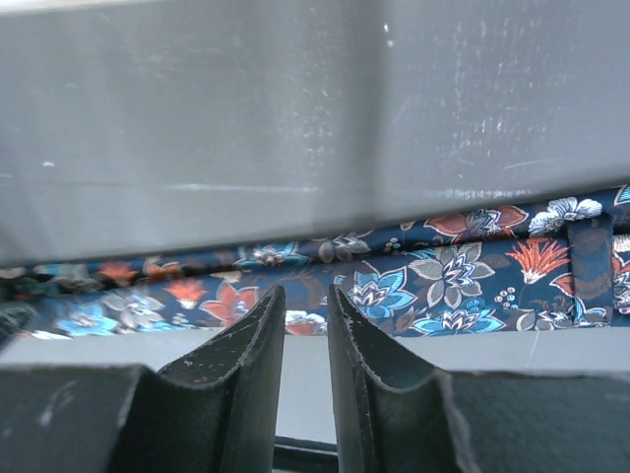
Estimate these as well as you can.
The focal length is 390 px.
1. The surface at (211, 232) and the surface at (245, 411): which one is nearer to the camera?
[A] the surface at (245, 411)
[B] the surface at (211, 232)
A
2. Say how far the surface at (360, 452) is from the surface at (245, 411).
2.2 centimeters.
3. I want to know how far the surface at (252, 411) is from the surface at (211, 232).
[A] 12.5 centimeters
[B] 7.2 centimeters
[C] 4.2 centimeters
[D] 2.4 centimeters
A
4. For this image, determine the depth of the surface at (379, 292).
[A] 33.3 centimeters
[B] 16.7 centimeters
B
5. The surface at (202, 291) vs the surface at (360, 452): is the first one nearer the camera?
[A] No
[B] Yes
A
6. Report the depth value at the surface at (44, 121).
[A] 72.3 centimeters
[B] 35.8 centimeters
[C] 17.7 centimeters
[D] 146.0 centimeters
C
7. Between the surface at (202, 291) and the surface at (44, 121), what's the distance?
[A] 15.4 centimeters
[B] 10.7 centimeters
B
8. The surface at (252, 411) is less than 5.2 centimeters from camera, true?
[A] Yes
[B] No
B
